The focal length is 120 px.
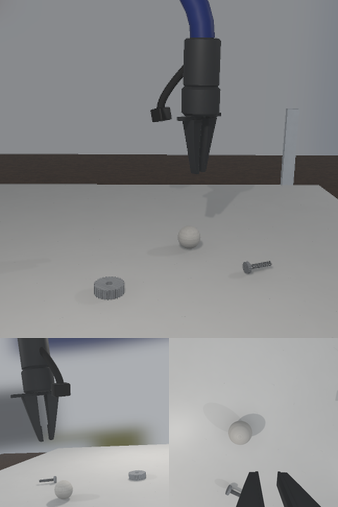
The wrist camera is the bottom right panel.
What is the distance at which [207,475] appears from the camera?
0.821 feet

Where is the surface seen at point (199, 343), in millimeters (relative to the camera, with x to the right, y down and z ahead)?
(-85, -126, 189)

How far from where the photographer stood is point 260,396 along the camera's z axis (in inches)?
8.54

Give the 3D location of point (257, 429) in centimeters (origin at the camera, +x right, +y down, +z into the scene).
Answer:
(0.7, 1.2, 23.1)

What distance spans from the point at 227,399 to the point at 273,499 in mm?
234

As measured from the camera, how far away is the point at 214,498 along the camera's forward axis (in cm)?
26.6

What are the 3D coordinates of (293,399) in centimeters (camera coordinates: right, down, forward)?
(6.9, -4.0, 22.2)

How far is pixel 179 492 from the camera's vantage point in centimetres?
25.7

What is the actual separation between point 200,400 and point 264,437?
0.14 meters

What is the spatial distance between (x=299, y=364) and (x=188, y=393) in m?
0.19

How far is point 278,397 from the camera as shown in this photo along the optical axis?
0.22 m

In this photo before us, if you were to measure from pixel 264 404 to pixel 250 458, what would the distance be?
0.11 metres

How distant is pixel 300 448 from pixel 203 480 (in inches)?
8.27

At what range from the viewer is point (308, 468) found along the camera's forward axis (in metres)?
0.26

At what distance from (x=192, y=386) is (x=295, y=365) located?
0.18 metres

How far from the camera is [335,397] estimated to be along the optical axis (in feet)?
0.74

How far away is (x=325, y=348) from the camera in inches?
8.06

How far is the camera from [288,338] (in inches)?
7.76
